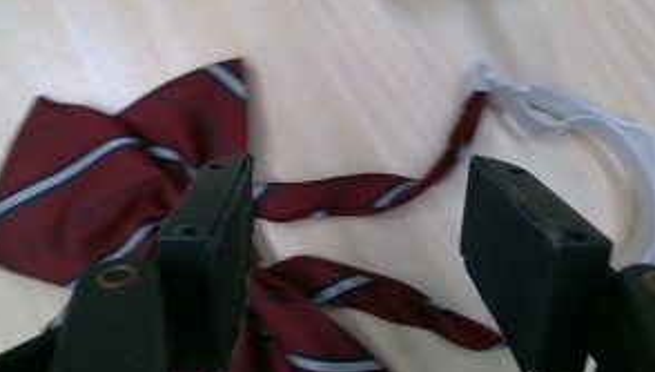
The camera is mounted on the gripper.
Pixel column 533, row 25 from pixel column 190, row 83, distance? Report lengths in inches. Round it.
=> 5 in
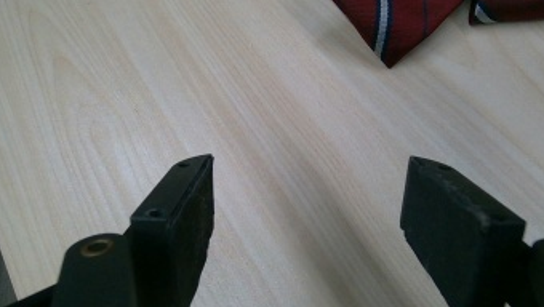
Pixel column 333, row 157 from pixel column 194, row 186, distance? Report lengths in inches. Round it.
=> 3 in
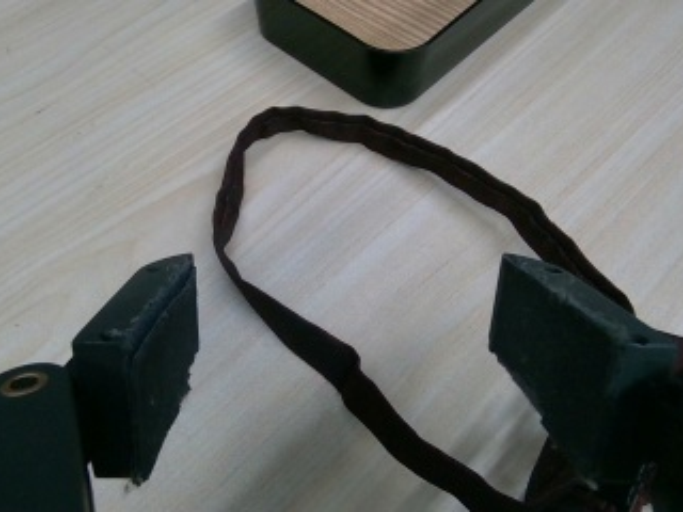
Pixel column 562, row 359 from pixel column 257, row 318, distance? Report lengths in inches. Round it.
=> 4 in
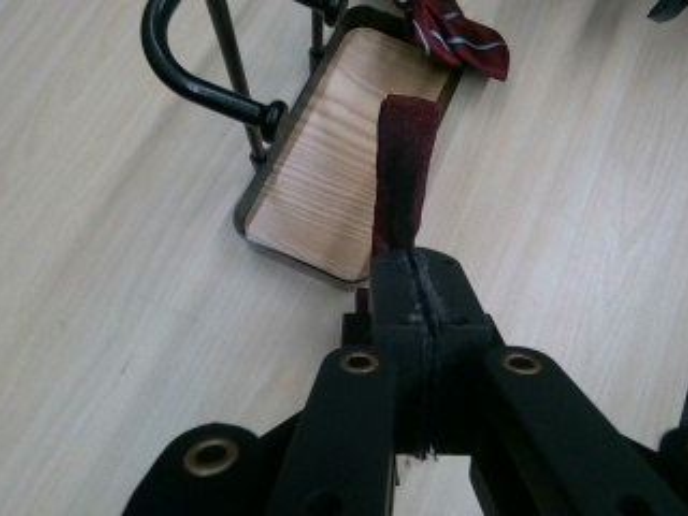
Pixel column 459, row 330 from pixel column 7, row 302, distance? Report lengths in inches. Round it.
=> 13 in
